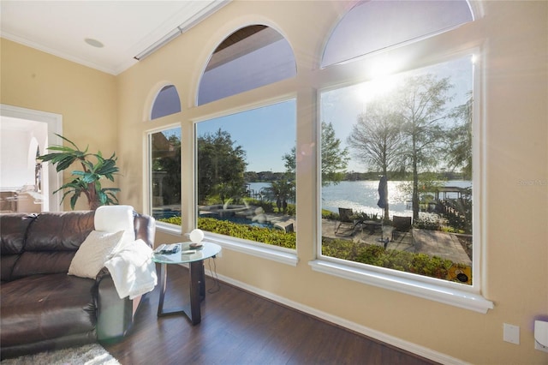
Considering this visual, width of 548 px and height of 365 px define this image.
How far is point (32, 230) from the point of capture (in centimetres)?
214

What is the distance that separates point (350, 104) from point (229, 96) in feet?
5.01

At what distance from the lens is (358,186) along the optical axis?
2.01m

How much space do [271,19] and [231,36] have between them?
70 centimetres

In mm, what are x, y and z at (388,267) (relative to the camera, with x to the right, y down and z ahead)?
(1001, 746, 1847)

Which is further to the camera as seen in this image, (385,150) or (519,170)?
(385,150)

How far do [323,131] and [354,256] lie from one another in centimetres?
126

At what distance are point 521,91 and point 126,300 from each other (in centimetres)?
321

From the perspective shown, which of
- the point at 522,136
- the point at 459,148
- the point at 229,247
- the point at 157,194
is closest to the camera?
the point at 522,136

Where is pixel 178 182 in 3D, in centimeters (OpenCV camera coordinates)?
(-158, -1, 350)

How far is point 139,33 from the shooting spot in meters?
3.28

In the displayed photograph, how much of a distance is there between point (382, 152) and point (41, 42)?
546cm

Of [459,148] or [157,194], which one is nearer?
[459,148]

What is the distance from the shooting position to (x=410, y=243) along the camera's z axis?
69.8 inches

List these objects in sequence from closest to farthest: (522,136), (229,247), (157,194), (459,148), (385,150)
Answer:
(522,136) → (459,148) → (385,150) → (229,247) → (157,194)

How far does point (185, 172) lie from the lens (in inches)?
126

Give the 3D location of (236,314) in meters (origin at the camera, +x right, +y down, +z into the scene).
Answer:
(-0.37, 1.30, 2.09)

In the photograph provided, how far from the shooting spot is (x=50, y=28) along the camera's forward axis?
10.4 feet

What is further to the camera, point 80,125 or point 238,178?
point 80,125

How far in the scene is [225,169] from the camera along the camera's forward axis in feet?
9.90

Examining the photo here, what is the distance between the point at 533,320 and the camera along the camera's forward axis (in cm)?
129

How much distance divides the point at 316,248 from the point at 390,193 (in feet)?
2.86

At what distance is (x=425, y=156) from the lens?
5.59 ft
